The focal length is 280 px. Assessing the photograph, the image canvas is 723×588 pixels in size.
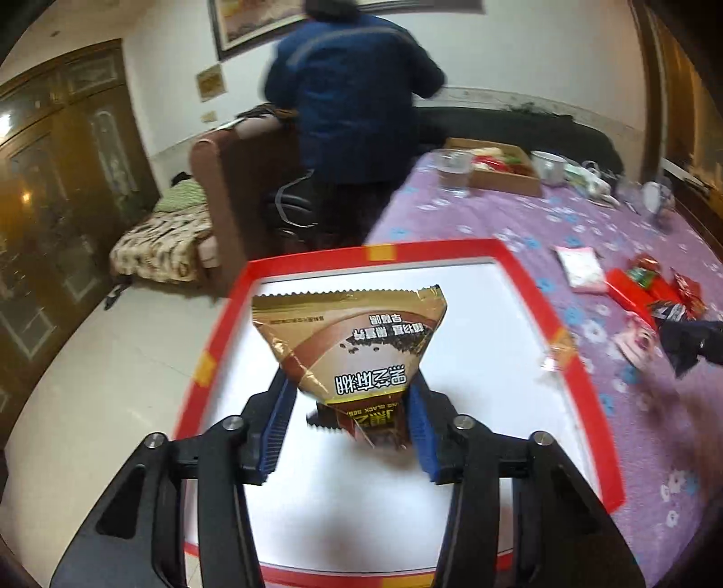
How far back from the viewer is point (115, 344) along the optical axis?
1.38 meters

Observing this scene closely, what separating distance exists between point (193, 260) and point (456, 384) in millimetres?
1517

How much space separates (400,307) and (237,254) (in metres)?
1.30

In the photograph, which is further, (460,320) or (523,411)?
(460,320)

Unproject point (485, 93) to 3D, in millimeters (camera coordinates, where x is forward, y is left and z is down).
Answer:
(1180, -816, -1209)

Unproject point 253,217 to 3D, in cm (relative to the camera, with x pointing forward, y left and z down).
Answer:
(122.4, 44.5, -37.3)

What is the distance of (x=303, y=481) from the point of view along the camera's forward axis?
0.13 metres

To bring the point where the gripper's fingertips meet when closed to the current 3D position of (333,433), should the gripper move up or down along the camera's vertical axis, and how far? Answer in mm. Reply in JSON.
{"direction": "down", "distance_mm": 47}

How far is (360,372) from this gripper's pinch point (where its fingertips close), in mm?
38

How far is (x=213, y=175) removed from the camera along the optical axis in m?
1.00

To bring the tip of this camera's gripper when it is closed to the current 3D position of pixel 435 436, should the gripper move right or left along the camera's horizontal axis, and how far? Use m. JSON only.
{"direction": "right", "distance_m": 0.026}

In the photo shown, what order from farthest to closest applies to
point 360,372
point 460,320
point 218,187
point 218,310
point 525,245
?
point 218,310, point 218,187, point 525,245, point 460,320, point 360,372

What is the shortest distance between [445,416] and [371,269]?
20.3 centimetres

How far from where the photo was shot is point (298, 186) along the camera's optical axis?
1.24 meters

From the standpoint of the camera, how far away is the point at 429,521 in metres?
0.11

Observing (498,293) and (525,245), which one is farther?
(525,245)

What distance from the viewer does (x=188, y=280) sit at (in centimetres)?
145.3

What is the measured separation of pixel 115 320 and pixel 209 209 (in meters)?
1.37

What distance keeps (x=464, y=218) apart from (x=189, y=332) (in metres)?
1.49

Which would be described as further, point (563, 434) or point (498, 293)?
point (498, 293)

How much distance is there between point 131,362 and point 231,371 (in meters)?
1.60

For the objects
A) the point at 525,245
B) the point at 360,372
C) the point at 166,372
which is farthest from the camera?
the point at 166,372

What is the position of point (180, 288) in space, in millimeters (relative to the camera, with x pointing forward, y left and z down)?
(1720, 1178, -60)

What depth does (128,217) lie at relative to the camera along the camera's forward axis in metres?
2.11

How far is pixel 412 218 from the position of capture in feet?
1.20

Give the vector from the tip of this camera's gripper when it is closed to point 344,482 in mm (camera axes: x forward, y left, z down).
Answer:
(0, 2, 68)

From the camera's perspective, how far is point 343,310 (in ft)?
0.33
